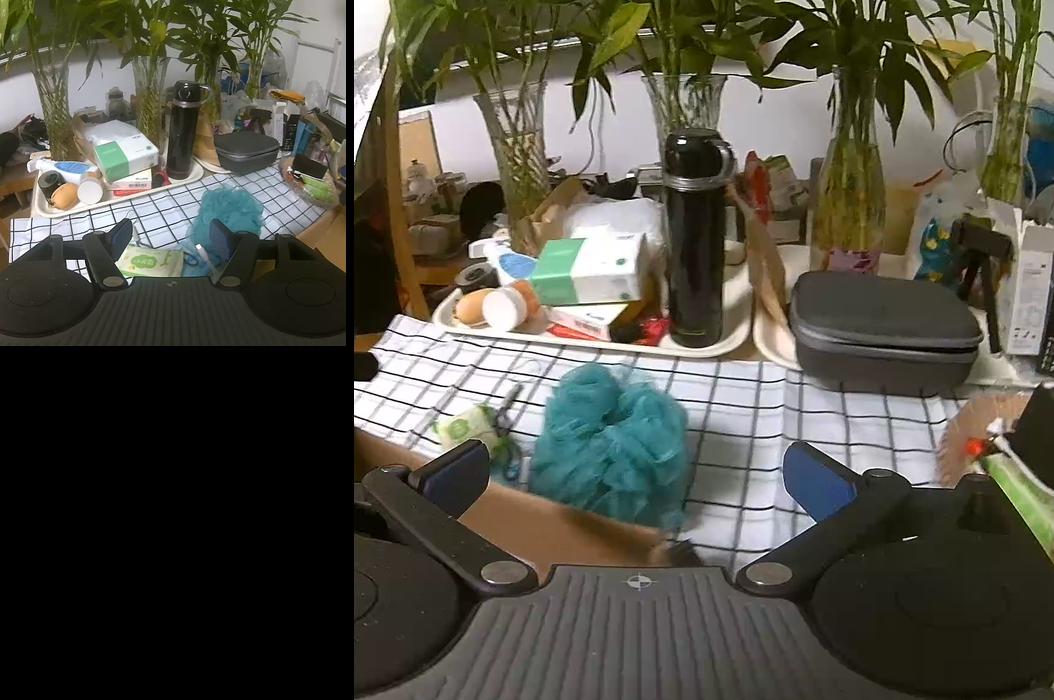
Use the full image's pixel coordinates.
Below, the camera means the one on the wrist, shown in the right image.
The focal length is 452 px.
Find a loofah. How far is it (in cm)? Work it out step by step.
Position in the image: (609, 448)
Endpoints: (542, 423), (692, 466)
Span in the image = √((692 − 542)² + (466 − 423)²) = 156 px
Real span ≈ 11.2 cm
Depth = focal length × real span ÷ span in the image = 452 × 11.2 ÷ 156 = 32.5 cm
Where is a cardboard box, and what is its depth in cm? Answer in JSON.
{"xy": [549, 519], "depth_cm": 17.4}
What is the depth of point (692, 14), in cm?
42.0
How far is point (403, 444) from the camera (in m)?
0.416
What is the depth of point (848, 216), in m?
0.529
